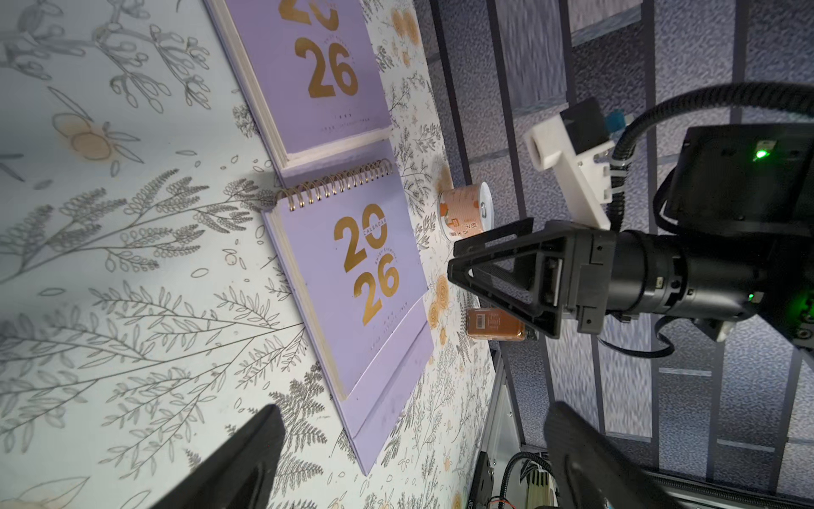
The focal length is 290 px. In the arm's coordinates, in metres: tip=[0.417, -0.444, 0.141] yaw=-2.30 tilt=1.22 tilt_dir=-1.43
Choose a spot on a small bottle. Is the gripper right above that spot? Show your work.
Small bottle: at (490, 324)
Where the gripper would land: (223, 394)
Error right in the picture ≈ 0.369 m
Error up in the picture ≈ 0.063 m
Picture right, in the arm's axes = (cos(yaw), sin(yaw)) = (cos(-2.30), sin(-2.30)) = (-0.666, -0.746)
Picture up, in the arm's axes = (-sin(yaw), cos(yaw)) = (0.746, -0.666)
Move = error right × picture right + error up × picture up = 0.369 × (-0.666, -0.746) + 0.063 × (0.746, -0.666) = (-0.199, -0.317) m
Target = tip + move = (0.417, -0.444) + (-0.199, -0.317) = (0.218, -0.761) m
Distance to move = √((-0.199)² + (-0.317)²) = 0.374 m
Lined up (within 0.02 m)? 0.374 ≥ 0.02, so no
